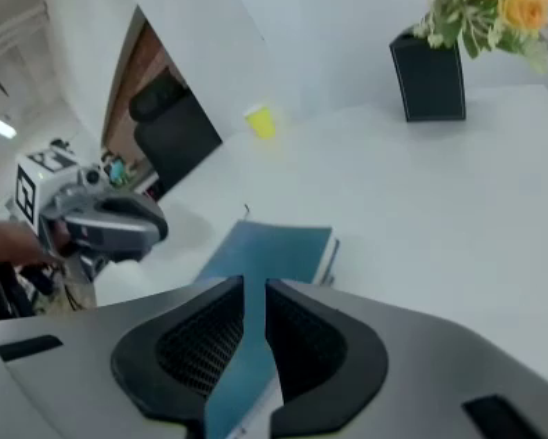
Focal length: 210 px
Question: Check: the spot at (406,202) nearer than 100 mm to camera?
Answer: No.

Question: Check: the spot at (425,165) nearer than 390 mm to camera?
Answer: Yes.

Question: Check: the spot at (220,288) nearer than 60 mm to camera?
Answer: No.

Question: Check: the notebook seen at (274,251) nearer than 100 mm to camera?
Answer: No.

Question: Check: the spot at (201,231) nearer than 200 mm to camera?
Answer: No.

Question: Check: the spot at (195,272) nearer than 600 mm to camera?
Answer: Yes.

